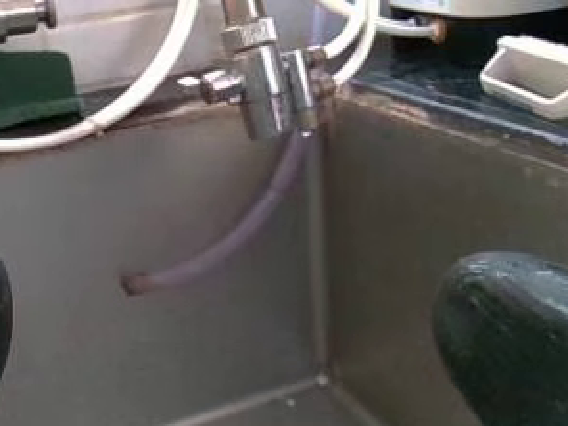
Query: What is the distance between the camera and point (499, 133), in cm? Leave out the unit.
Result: 35.4
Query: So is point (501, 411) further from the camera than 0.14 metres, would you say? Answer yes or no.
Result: no
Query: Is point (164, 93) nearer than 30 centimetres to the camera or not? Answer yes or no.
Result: no
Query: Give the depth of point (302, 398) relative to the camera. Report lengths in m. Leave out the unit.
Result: 0.530
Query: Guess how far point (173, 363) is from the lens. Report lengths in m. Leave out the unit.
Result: 0.487
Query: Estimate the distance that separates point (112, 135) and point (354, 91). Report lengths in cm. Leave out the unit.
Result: 13.8
